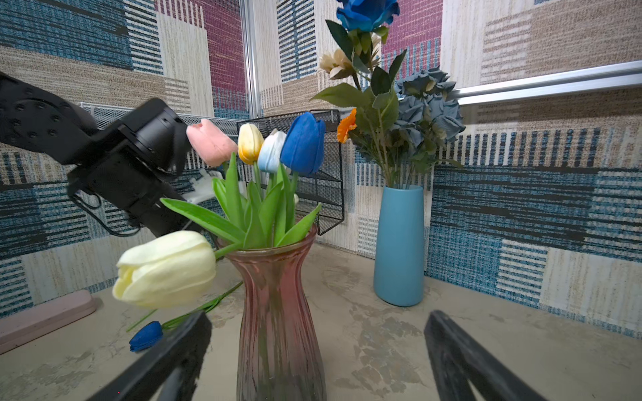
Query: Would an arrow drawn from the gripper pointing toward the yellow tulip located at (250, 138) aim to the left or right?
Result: left
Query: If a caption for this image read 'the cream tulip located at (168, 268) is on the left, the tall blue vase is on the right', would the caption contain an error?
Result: no
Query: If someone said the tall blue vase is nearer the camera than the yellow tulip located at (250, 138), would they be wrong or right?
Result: wrong
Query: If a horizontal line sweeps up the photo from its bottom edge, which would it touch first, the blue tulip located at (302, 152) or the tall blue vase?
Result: the tall blue vase
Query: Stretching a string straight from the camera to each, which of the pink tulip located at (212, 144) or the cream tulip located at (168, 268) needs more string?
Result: the pink tulip
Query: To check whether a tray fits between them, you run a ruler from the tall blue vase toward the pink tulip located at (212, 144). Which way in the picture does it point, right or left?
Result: left
